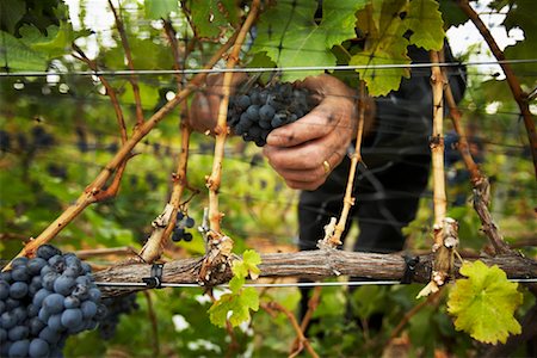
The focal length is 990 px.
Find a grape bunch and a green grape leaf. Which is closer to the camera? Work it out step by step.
Grape bunch: pixel (266, 110), depth: about 92.7 cm
Green grape leaf: pixel (485, 303), depth: about 83.9 cm
Compare the depths: 83.9 < 92.7
Closer: green grape leaf
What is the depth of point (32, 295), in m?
0.827
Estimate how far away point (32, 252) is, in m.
0.872
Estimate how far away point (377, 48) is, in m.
0.977
